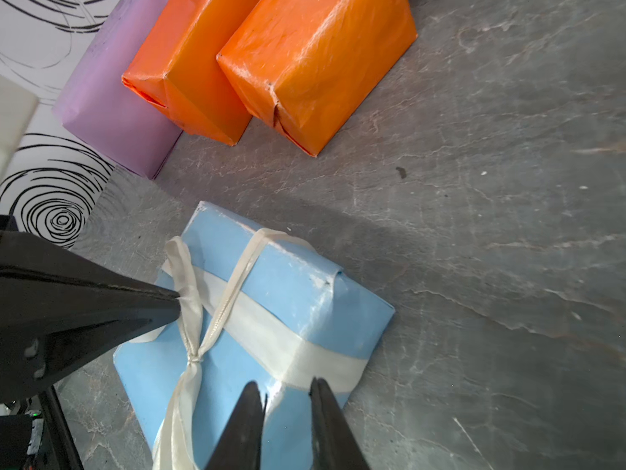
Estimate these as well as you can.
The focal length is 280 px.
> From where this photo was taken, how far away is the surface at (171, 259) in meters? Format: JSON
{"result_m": 0.178}
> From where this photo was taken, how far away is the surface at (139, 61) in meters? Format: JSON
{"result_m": 0.324}
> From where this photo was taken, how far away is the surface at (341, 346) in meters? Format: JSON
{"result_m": 0.143}
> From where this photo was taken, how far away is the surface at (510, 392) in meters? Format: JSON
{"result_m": 0.153}
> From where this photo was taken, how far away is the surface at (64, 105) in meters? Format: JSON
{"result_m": 0.352}
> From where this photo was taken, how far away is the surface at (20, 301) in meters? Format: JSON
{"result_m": 0.097}
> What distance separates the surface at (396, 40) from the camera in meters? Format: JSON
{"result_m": 0.250}
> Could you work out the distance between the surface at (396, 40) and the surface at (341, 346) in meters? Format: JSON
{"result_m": 0.241}
